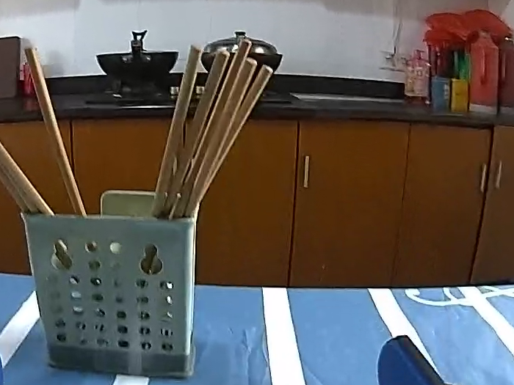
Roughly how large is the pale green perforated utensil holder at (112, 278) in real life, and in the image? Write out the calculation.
Physical size ≈ 15.5 cm
Edges: (106, 371), (109, 191)
Apparent size = √((109 − 106)² + (371 − 191)²) = 180 px
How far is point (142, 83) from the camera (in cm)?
166.5
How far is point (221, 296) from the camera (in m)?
0.508
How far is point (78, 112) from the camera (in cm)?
144.7
